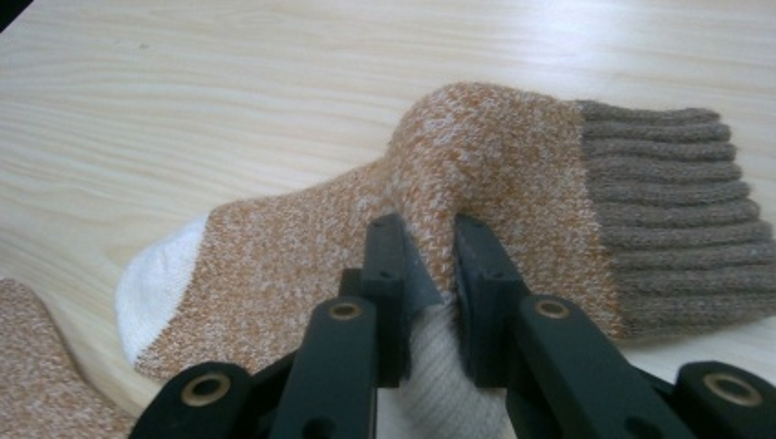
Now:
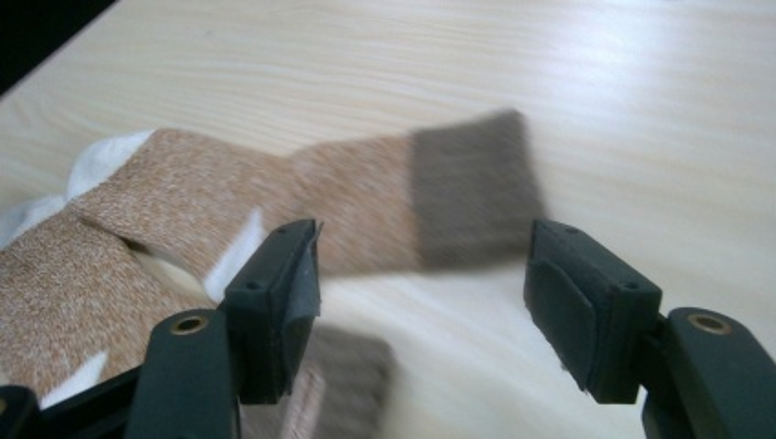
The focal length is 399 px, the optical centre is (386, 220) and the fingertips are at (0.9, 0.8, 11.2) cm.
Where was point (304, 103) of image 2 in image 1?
[271, 139]
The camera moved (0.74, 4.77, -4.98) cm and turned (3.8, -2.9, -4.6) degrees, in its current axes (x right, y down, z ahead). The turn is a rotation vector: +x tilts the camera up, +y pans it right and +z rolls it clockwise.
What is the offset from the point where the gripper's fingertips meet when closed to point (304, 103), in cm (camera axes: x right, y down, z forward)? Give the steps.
Match in image 1: (271, 139)
Lens distortion: small
Corrected for the turn = (271, 139) rotated by (-3.8, 2.9, 4.6) degrees = (299, 159)
Parallax in y = 159 - 103 = 56 px
Pixels from centre = 159 - 220 = -61 px
Depth = (focal length * move down - pixels from centre * move ahead) / parallax = (399 * 4.77 - (-61) * (-4.98)) / 56 = (1903.23 - 303.78) / 56 = 1599.45 / 56 = 28.6 cm
Right of the camera = (x - centre x) * depth / focal length = (304 - 386) * 28.6 / 399 = -5.9 cm
Down from the camera = (y - centre y) * depth / focal length = (103 - 220) * 28.6 / 399 = -8.4 cm
Offset = (right, down, depth) - fingertips = (-5.9, -8.4, 28.6) - (0.9, 0.8, 11.2) = (-6.8, -9.2, 17.4) cm
If I closed now, would that point be between the fingertips? no
